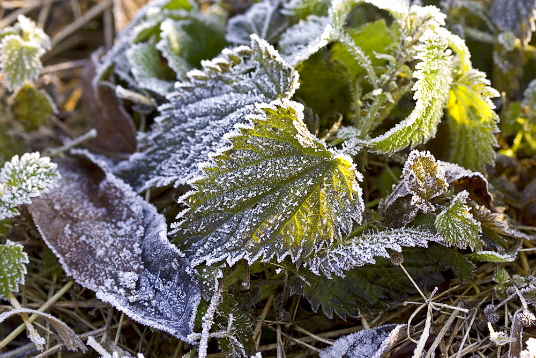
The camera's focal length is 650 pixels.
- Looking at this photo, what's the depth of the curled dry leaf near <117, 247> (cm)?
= 21.3
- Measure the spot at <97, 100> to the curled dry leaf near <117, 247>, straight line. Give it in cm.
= 7.8
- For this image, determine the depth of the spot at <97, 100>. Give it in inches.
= 10.4
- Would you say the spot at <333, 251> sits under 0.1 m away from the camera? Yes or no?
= no
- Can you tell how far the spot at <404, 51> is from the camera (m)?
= 0.208
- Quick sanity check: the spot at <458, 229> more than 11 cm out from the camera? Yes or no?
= yes
